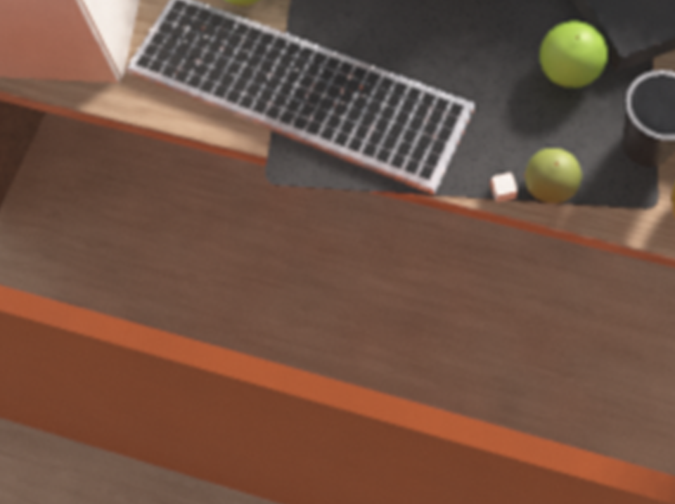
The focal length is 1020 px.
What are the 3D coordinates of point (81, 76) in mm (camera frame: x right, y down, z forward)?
(-333, -228, 1320)

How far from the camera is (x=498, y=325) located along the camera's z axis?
5.963 ft

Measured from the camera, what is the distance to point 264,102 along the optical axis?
1281 millimetres

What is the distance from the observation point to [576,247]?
1.857 m

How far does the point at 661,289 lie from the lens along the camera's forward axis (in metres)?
1.820

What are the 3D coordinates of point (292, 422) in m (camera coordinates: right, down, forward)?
(-0.040, 0.151, 0.942)

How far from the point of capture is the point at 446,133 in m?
1.250

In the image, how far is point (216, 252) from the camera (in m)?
1.899

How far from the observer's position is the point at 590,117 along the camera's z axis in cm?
126.4

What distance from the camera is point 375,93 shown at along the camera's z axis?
1275mm

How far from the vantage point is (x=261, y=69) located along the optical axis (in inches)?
51.11
